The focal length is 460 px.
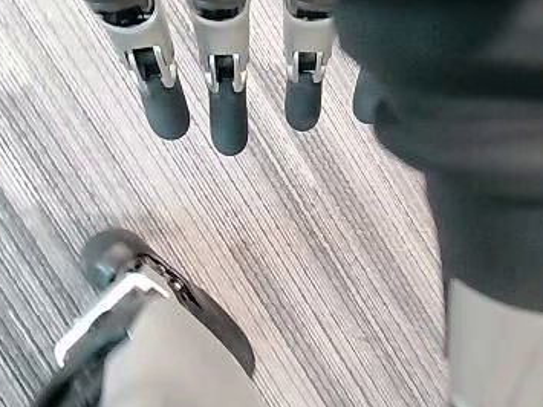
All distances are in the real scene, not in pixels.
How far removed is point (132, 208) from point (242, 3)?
38.9 cm

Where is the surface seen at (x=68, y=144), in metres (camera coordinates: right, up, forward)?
(-0.205, 0.060, 0.459)

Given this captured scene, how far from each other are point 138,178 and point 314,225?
0.195 metres

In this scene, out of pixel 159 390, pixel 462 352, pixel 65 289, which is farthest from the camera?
pixel 65 289

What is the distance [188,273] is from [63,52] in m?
0.260

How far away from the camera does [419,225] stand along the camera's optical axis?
0.546 meters

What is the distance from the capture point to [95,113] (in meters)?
0.469

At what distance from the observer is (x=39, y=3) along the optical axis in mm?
466

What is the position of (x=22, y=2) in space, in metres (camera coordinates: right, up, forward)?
(-0.253, 0.204, 0.462)

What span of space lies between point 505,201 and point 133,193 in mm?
445

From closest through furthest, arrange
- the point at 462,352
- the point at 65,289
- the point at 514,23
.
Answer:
the point at 514,23, the point at 462,352, the point at 65,289

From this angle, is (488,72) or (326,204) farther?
(326,204)

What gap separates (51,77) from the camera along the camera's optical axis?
462 millimetres

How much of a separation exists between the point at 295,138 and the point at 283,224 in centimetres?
9.9

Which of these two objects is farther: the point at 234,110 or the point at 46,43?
the point at 46,43

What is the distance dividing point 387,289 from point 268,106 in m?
0.246

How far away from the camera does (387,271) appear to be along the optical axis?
1.719 ft

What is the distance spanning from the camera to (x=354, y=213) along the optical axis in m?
0.524

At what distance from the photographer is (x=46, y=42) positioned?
0.465 m

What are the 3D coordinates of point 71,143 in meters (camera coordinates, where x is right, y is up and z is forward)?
(-0.202, 0.061, 0.459)

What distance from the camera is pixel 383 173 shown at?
542mm

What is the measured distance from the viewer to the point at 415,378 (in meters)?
0.513

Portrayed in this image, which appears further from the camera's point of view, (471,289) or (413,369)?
(413,369)
